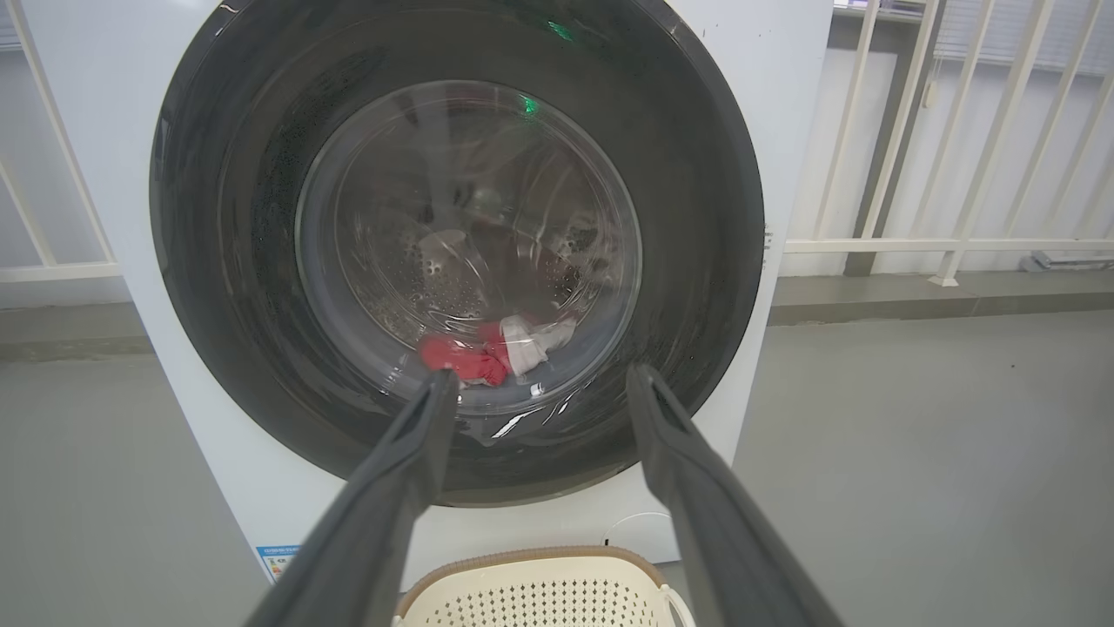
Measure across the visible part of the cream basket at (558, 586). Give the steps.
Real size ≈ 27.4 cm
Opposite edges: (413, 586), (669, 586)
Size in the image = 669 − 413 = 256 px
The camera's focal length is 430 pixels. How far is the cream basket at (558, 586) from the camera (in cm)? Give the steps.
Distance from the camera = focal length × real size / size in the image = 430 × 27.4 / 256 = 46.0 cm
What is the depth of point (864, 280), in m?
1.583
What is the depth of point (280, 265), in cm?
35.0
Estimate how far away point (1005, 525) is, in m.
0.682
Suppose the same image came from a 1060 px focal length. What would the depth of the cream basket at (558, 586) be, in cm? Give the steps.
Distance from the camera = focal length × real size / size in the image = 1060 × 27.4 / 256 = 113.5 cm
